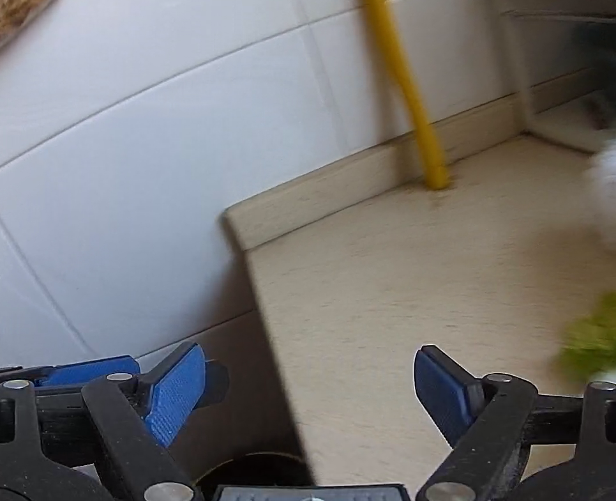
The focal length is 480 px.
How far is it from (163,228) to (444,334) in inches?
10.23

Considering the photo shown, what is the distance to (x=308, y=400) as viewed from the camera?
0.266 m

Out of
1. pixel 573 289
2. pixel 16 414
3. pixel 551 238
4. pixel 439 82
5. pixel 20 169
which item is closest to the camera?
pixel 16 414

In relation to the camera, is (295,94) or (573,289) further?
(295,94)

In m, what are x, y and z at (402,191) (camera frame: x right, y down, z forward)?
(0.084, -0.053, 0.420)

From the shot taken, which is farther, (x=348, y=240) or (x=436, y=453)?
(x=348, y=240)

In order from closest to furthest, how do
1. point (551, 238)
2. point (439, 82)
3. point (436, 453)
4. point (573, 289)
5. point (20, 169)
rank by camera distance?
point (436, 453), point (573, 289), point (551, 238), point (20, 169), point (439, 82)

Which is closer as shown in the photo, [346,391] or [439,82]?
[346,391]

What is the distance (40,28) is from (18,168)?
0.392ft

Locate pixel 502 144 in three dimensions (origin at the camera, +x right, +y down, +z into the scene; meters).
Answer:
(0.188, -0.103, 0.430)

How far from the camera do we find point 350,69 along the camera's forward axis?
1.263ft

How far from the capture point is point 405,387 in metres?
0.251

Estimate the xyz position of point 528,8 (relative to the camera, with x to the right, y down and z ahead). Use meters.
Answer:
(0.200, -0.220, 0.363)

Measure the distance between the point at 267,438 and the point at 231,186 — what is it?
329 millimetres

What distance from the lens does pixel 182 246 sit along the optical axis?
0.425 meters

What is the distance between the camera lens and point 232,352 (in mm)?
490

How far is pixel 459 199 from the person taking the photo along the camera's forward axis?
15.03 inches

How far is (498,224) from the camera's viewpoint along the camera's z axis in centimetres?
33.8

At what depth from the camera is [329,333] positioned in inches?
12.04

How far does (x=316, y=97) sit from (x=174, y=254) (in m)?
0.188

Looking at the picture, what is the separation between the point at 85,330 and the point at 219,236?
170mm

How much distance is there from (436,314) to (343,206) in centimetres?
16.8

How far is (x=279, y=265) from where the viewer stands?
387 mm
